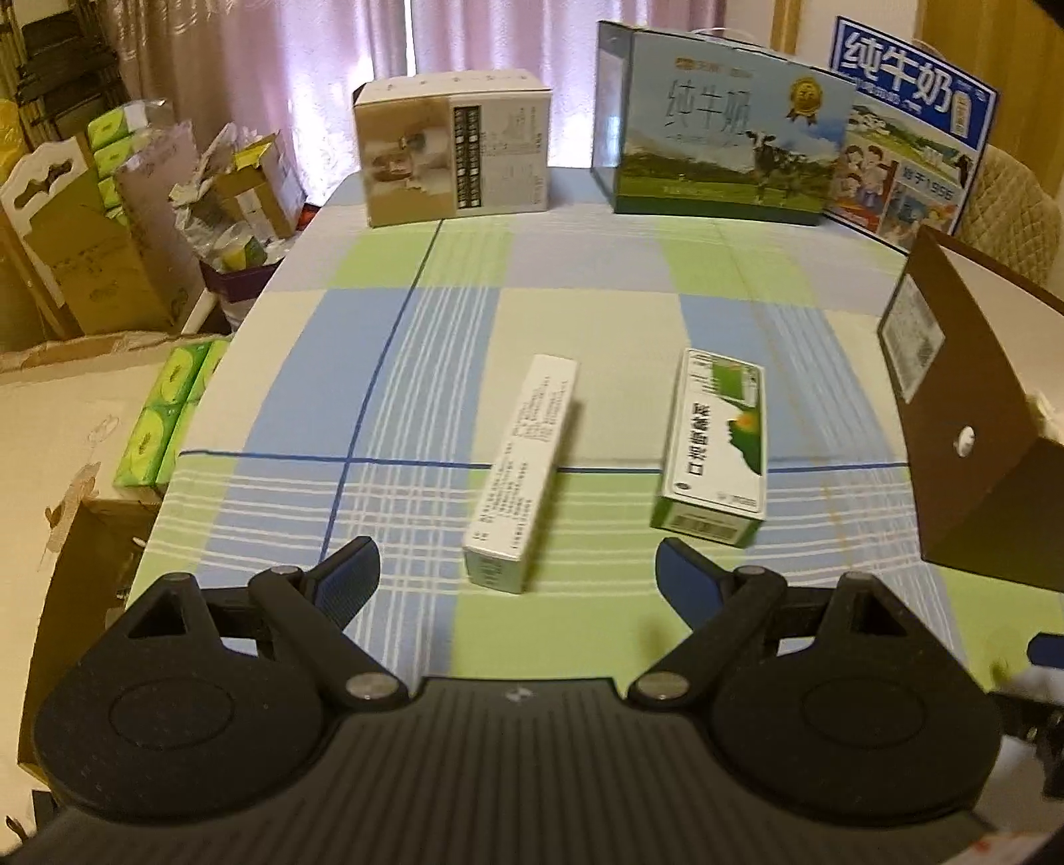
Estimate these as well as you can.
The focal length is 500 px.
In terms of width, is the narrow white box at [500, 529] smaller than 5 cm?
1. No 2. Yes
2
Tell me whether the green box at [711, 494] is left or right of the narrow white box at [500, 529] in the image.
1. left 2. right
2
